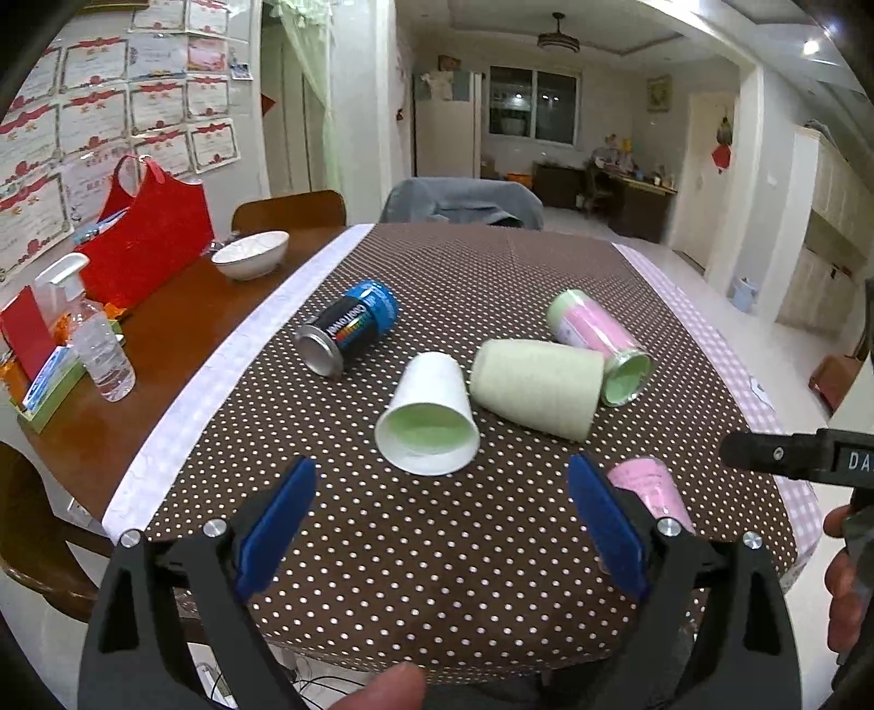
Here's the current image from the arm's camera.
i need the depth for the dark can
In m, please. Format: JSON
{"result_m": 0.325}
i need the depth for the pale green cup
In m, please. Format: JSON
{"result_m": 0.254}
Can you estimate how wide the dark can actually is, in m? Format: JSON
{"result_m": 0.060}
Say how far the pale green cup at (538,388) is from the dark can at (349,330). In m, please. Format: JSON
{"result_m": 0.189}
